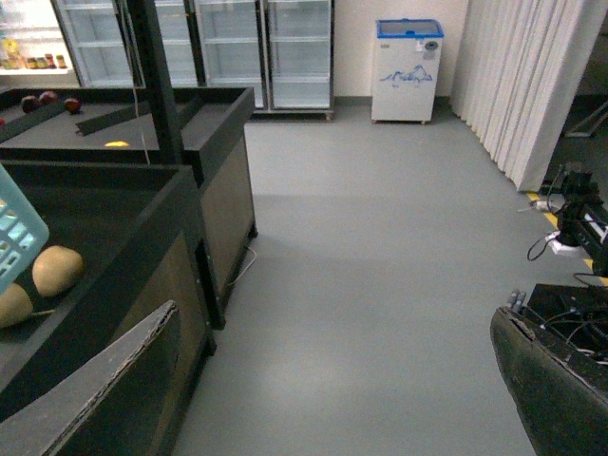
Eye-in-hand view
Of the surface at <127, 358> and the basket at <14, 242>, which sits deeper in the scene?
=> The basket at <14, 242> is deeper.
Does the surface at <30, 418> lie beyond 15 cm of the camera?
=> Nope.
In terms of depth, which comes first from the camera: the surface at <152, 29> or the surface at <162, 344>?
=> Should be the surface at <162, 344>.
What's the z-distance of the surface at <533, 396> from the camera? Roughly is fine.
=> 8 cm or so.
